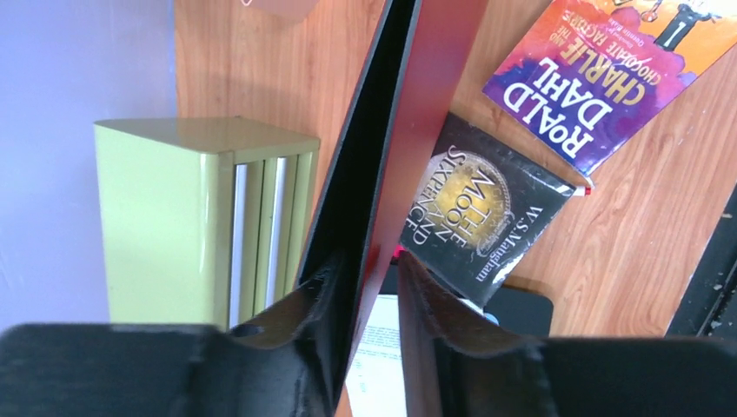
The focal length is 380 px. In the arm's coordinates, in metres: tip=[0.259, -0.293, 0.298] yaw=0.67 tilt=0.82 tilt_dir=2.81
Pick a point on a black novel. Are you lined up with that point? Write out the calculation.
Black novel: pixel (489, 197)
Where the gripper would land if lowered vertically: (501, 180)
Gap right in the image ≈ -0.009 m
Gap up in the image ≈ -0.018 m
Image right, in the arm's axes = (cos(yaw), sin(yaw)) = (cos(0.67), sin(0.67)) = (0.784, 0.621)
Image up, in the arm's axes = (-sin(yaw), cos(yaw)) = (-0.621, 0.784)
Move = gap right × image right + gap up × image up = -0.009 × (0.784, 0.621) + (-0.018) × (-0.621, 0.784) = (0.004, -0.020) m
Target = tip + move = (0.259, -0.293) + (0.004, -0.020) = (0.263, -0.313) m
Length of the move = √(0.004² + (-0.020)²) = 0.02040 m
Lined up (within 0.02 m)? 0.02040 ≥ 0.02, so no
